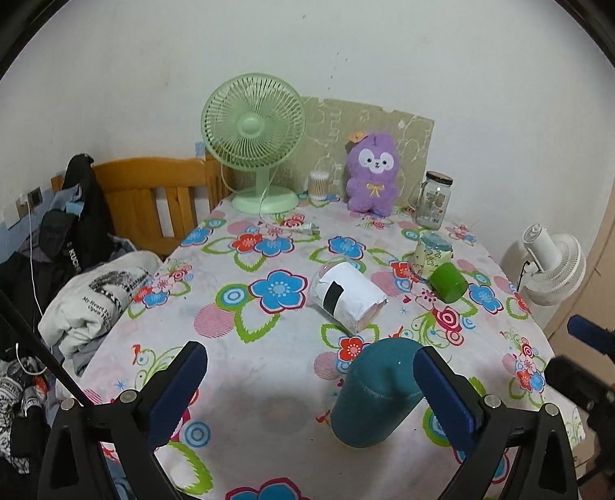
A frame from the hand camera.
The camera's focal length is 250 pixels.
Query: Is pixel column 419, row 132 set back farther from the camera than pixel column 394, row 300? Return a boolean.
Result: True
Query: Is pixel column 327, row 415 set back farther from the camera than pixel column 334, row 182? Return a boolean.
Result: False
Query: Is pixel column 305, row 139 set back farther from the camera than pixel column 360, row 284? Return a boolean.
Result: True
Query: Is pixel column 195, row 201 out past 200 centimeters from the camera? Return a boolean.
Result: False
